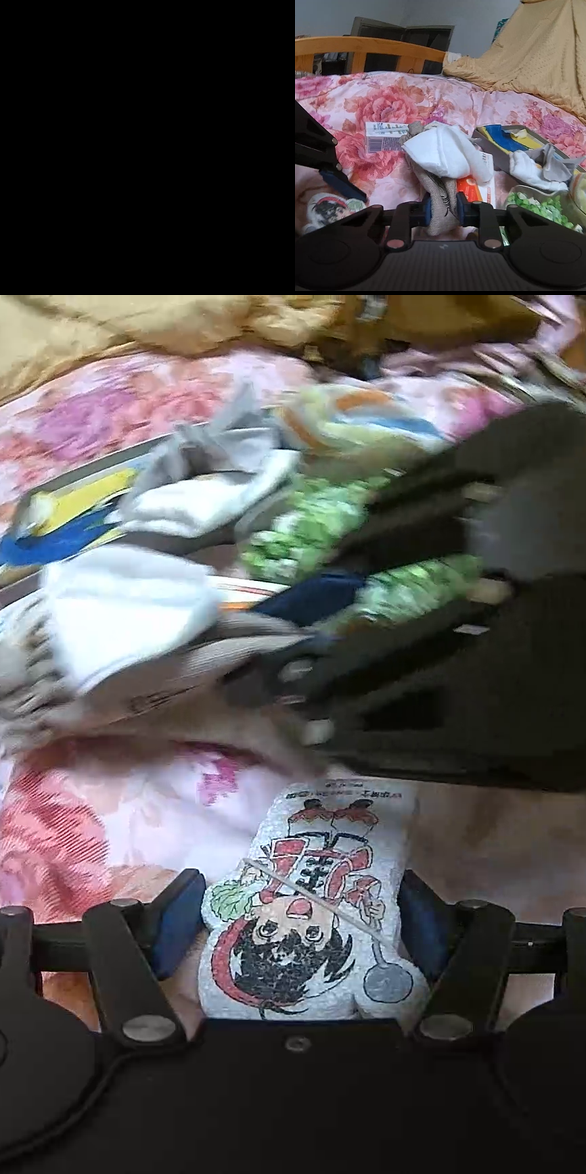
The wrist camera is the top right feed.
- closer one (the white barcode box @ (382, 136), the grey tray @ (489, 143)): the white barcode box
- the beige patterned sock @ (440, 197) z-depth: 0.134 meters
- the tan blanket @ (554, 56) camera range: 0.616 meters
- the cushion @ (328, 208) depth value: 0.120 meters
